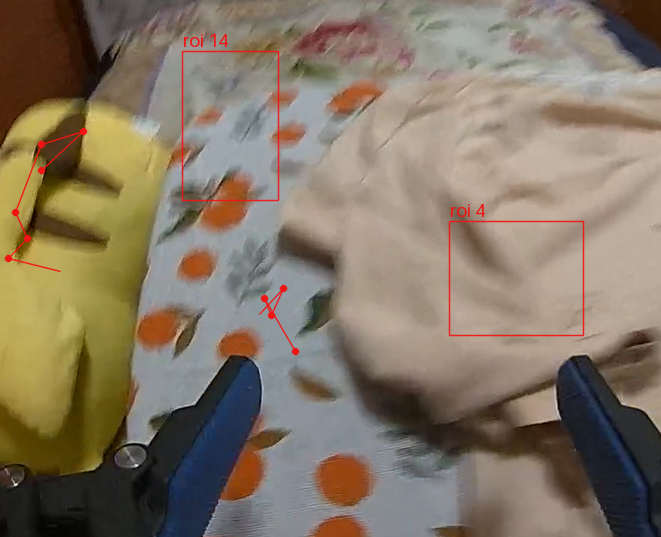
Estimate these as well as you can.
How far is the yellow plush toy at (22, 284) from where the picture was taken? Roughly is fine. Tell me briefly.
Roughly 32 cm.
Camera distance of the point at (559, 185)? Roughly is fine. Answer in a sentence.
The point at (559, 185) sits about 23 cm away.
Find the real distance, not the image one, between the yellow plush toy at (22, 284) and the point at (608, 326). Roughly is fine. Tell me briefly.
roughly 41 cm
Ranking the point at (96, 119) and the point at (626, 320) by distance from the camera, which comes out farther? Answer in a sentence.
The more distant is the point at (96, 119).
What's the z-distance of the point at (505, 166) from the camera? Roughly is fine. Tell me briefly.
Depth: 24 cm.
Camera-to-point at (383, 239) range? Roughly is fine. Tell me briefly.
Close to 21 cm.
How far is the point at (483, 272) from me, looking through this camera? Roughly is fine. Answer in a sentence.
It's about 20 cm away.
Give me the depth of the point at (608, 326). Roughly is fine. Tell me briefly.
Approximately 18 cm.
